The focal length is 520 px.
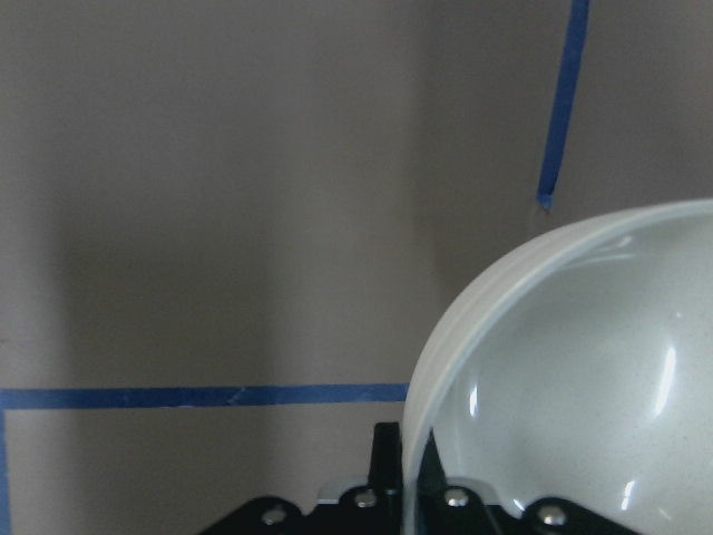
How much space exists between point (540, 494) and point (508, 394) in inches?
1.69

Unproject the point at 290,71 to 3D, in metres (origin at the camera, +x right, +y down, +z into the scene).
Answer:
(-0.029, -0.082, 0.213)

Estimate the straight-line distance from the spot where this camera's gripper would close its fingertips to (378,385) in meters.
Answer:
0.096

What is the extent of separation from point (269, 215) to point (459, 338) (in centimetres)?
11.5

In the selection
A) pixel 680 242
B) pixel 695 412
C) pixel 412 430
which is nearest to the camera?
pixel 412 430

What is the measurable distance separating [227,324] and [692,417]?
0.638 feet

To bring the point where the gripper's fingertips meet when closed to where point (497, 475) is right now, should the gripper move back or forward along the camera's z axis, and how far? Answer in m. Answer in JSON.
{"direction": "forward", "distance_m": 0.044}

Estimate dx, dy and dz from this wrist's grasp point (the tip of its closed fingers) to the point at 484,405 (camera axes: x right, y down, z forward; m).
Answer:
(0.037, -0.004, 0.044)

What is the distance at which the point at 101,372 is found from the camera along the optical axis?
229 millimetres

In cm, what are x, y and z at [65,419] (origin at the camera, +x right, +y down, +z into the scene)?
(-13.2, 6.7, 23.0)

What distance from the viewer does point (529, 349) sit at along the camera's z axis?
0.661 ft

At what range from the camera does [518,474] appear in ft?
0.677

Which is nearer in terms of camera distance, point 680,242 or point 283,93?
point 680,242

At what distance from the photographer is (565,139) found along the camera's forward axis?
24.4 cm

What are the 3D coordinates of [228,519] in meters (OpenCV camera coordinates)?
(-0.027, 0.052, 0.107)

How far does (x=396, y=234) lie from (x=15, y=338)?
0.170 m

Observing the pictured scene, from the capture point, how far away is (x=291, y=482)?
26.1cm

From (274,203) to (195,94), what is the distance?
0.054 m

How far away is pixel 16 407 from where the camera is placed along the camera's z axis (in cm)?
22.5

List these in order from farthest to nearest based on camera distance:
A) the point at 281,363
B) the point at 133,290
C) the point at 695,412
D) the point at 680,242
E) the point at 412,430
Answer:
the point at 281,363
the point at 133,290
the point at 695,412
the point at 680,242
the point at 412,430

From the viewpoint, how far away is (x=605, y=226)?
14.5 centimetres

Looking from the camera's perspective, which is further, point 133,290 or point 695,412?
point 133,290

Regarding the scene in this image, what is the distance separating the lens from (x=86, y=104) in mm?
201

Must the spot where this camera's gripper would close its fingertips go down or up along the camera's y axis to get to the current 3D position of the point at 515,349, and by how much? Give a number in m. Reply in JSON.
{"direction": "up", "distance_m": 0.026}

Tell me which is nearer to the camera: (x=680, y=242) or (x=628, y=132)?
(x=680, y=242)

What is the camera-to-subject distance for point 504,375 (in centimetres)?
20.3

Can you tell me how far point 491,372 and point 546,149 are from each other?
0.111 meters
